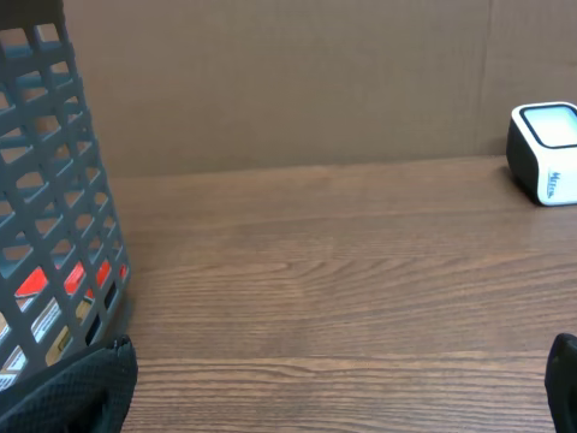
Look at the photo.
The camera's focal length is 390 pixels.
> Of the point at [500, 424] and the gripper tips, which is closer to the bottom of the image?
the point at [500, 424]
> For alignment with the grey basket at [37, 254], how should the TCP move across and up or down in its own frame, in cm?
15.9 cm left, then 3.7 cm down
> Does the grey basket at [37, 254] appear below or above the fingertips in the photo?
above
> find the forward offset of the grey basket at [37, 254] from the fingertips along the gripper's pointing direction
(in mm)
107 mm
